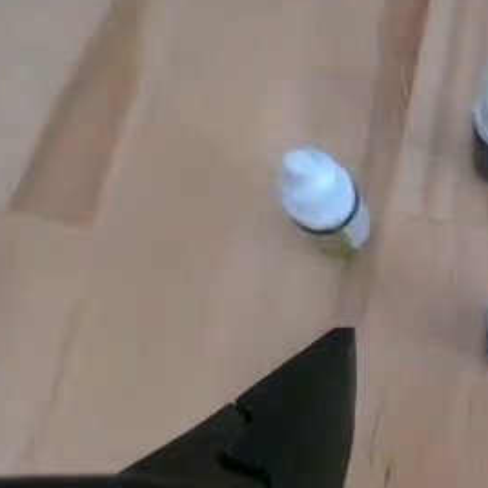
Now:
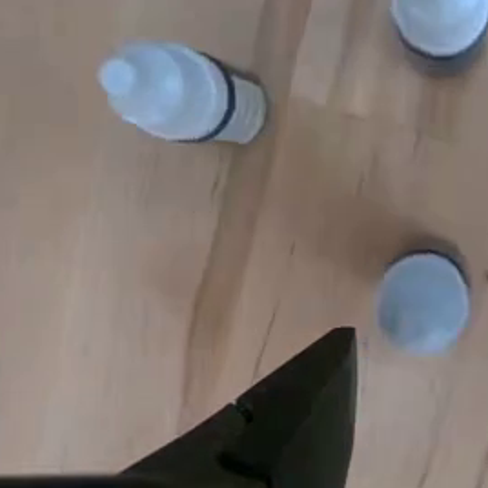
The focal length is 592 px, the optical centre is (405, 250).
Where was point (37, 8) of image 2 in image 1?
[192, 171]
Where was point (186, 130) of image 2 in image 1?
[327, 217]
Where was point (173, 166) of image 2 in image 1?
[295, 275]
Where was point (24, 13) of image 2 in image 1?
[182, 176]
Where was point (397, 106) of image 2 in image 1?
[475, 210]
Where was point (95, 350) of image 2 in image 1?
hidden
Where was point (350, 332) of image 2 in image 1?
on the gripper
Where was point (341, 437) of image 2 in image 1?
on the gripper
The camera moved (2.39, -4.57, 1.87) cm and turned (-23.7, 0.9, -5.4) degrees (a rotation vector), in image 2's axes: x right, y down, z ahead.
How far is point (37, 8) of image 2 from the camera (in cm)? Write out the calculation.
Same point in image 1: (192, 171)
Lens distortion: too large to triangulate
Depth ≈ 14.0 cm
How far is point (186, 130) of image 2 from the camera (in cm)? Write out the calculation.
Same point in image 1: (327, 217)
Lens distortion: small
With the camera's turn undone = (327, 217) rotated by (23.7, -0.9, 5.4) degrees = (324, -59)
Shift in y = -59 − 130 = -189 px
Pixels from centre = -59 − 250 = -309 px
Depth = (focal length × move down − pixels from centre × move ahead) ÷ shift = (592 × (-4.57) − (-309) × 1.87) ÷ (-189) = (-2705.44 − (-577.83)) ÷ (-189) = -2127.61 ÷ (-189) = 11.3 cm
